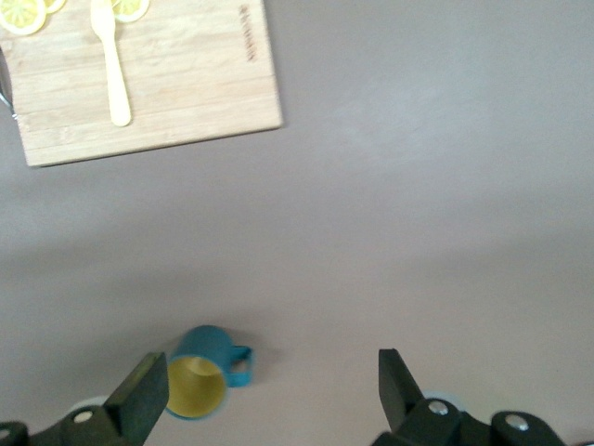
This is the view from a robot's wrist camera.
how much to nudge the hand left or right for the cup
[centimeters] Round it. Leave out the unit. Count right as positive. -11
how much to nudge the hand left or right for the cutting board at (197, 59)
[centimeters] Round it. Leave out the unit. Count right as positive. -11
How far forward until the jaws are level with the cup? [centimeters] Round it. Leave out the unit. 28
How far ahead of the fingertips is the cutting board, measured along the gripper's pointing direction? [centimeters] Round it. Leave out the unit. 32
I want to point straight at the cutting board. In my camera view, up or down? up
